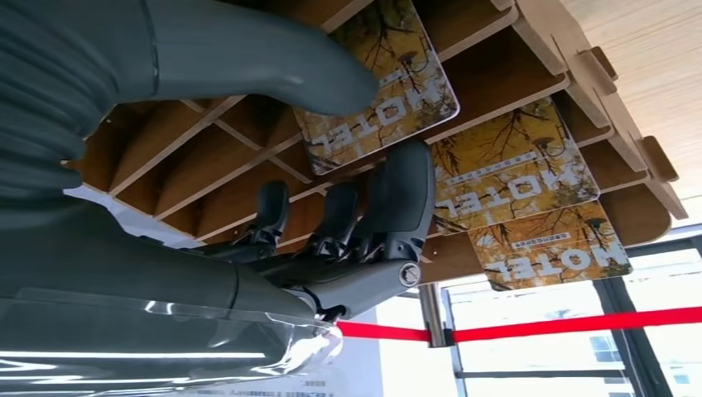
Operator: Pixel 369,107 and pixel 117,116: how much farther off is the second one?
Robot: 2.9 inches
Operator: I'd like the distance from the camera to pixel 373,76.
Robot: 3.8 inches
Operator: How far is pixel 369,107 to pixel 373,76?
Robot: 0.3 inches
